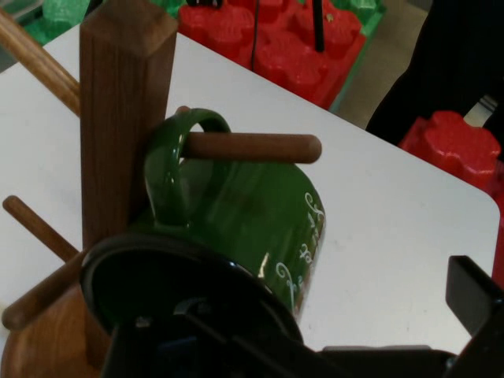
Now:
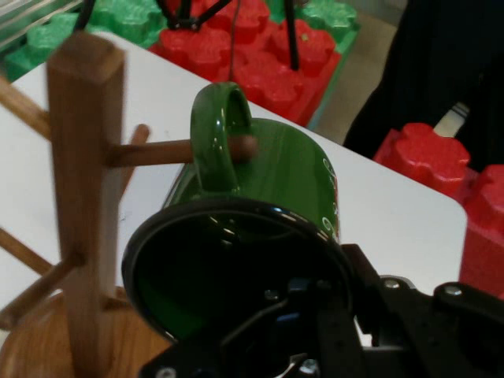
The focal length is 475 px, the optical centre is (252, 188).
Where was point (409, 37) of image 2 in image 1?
[443, 19]
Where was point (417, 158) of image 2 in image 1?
[447, 148]
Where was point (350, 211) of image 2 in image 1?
[378, 202]
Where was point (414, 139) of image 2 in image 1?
[443, 128]
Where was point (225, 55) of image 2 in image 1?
[247, 34]
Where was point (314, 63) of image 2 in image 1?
[339, 45]
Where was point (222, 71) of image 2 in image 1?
[243, 50]
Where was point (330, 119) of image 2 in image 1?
[349, 104]
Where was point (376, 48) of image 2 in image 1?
[398, 32]
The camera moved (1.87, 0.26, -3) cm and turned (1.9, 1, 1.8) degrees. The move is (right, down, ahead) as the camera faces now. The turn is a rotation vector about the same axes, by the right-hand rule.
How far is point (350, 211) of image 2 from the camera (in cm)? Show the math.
Same point in image 1: (378, 202)
Lens distortion: small
Corrected for the turn = (378, 202) rotated by (-1.9, -1, -1.8) degrees = (370, 214)
Parallax in x = 370 − 350 = 20 px
Pixels from centre = 370 − 252 = 118 px
Depth = (focal length × move right − pixels from centre × move ahead) / parallax = (475 × 1.87 − 118 × (-3)) / 20 = (888.25 − (-354)) / 20 = 1242.25 / 20 = 62.1 cm
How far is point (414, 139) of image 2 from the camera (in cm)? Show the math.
Same point in image 1: (443, 128)
Lens distortion: small
Corrected for the turn = (443, 128) rotated by (-1.9, -1, -1.8) degrees = (431, 139)
Parallax in x = 431 − 414 = 17 px
Pixels from centre = 431 − 252 = 179 px
Depth = (focal length × move right − pixels from centre × move ahead) / parallax = (475 × 1.87 − 179 × (-3)) / 17 = (888.25 − (-537)) / 17 = 1425.25 / 17 = 83.8 cm
